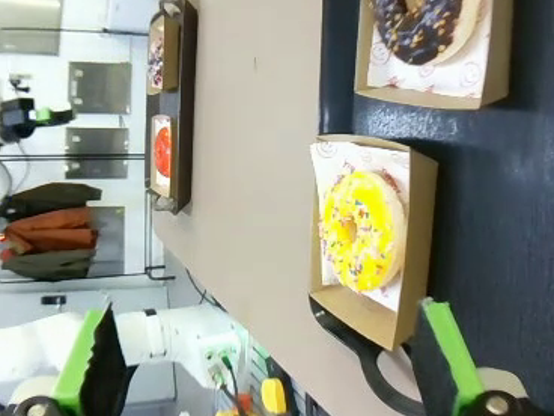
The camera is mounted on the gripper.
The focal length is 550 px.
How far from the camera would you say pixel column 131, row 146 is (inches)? 173.9 in
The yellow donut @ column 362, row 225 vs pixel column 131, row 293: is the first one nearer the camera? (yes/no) Yes
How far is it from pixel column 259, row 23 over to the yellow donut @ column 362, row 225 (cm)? 35.9 cm
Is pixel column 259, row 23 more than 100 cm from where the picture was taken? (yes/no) No
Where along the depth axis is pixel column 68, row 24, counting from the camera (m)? 4.063 m
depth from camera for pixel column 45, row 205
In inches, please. 156.9 in
